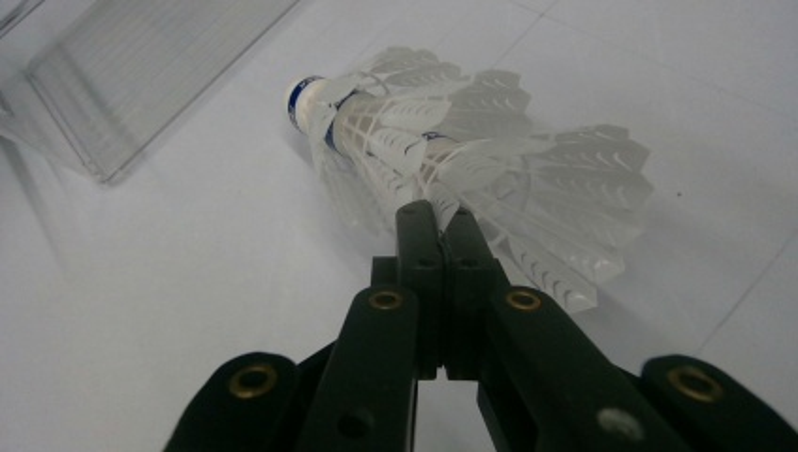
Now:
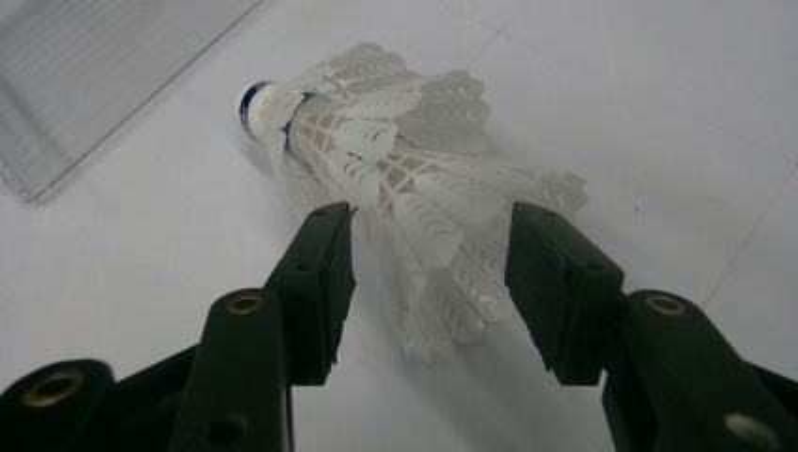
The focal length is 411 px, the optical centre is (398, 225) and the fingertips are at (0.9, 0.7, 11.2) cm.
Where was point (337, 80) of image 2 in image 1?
[376, 74]
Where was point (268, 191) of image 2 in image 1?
[312, 176]
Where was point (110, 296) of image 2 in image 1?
[173, 269]
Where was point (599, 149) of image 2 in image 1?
[642, 133]
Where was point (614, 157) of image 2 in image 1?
[658, 140]
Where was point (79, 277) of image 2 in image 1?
[147, 251]
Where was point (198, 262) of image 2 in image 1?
[250, 240]
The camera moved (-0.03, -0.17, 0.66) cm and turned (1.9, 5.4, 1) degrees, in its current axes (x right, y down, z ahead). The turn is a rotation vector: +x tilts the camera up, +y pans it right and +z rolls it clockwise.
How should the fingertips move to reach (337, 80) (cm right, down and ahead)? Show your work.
Match in image 1: (376, 74)
Lens distortion: small
Without the rotation = (376, 74) rotated by (-1.9, -5.4, -1) degrees = (335, 89)
Parallax in y = 89 − 80 = 9 px, too small to triangulate
Depth ≈ 14.4 cm
Right of the camera = (x − centre x) × depth ÷ focal length = (337 − 398) × 14.4 ÷ 411 = -2.1 cm
Down from the camera = (y − centre y) × depth ÷ focal length = (80 − 225) × 14.4 ÷ 411 = -5.1 cm
From the fingertips = (right, down, depth) − fingertips = (-2.1, -5.1, 14.4) − (0.9, 0.7, 11.2) = (-3.0, -5.8, 3.2) cm
Would the fingertips close on that exact spot? no
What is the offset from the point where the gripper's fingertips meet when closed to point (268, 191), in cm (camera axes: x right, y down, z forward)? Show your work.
Match in image 1: (312, 176)
Lens distortion: small
Without the rotation = (312, 176) rotated by (-1.9, -5.4, -1) degrees = (270, 191)
Parallax in x = 270 − 268 = 2 px, too small to triangulate
Depth ≈ 17.1 cm
Right of the camera = (x − centre x) × depth ÷ focal length = (268 − 398) × 17.1 ÷ 411 = -5.4 cm
Down from the camera = (y − centre y) × depth ÷ focal length = (191 − 225) × 17.1 ÷ 411 = -1.4 cm
From the fingertips = (right, down, depth) − fingertips = (-5.4, -1.4, 17.1) − (0.9, 0.7, 11.2) = (-6.3, -2.1, 5.9) cm
Would the fingertips close on that exact spot? no
